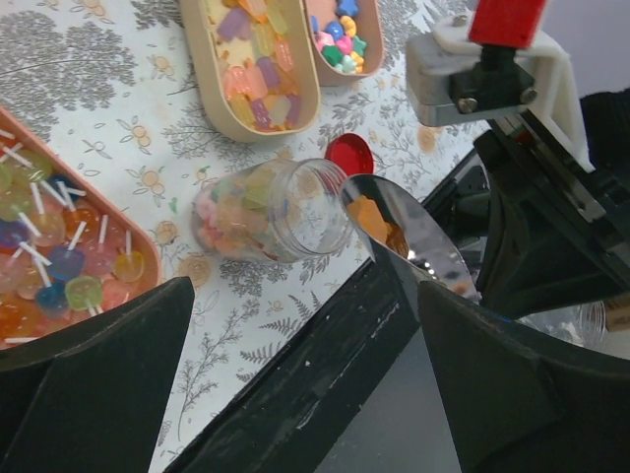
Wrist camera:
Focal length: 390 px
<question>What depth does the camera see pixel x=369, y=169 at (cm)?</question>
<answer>44.0 centimetres, roughly.</answer>
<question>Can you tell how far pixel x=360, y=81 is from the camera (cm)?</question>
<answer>Depth: 44.9 centimetres.</answer>
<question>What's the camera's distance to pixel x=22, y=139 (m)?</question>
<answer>Maybe 0.227 metres.</answer>
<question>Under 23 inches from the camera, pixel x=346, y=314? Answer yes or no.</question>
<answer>yes</answer>
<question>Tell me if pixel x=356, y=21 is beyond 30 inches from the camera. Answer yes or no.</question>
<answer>no</answer>
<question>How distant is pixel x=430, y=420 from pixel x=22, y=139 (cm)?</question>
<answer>About 54.7 centimetres, straight-line.</answer>
